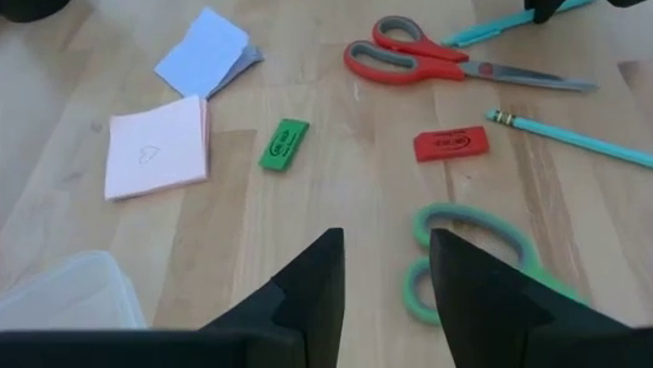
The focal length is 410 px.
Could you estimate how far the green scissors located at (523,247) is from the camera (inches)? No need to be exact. About 9 in.
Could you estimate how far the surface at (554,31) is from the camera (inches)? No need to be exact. About 13 in.
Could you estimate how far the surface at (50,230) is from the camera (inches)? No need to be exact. About 12 in.
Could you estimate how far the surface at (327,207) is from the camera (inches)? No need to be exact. About 11 in.
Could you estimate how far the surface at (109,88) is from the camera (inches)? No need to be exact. About 15 in.
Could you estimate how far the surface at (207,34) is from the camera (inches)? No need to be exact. About 15 in.
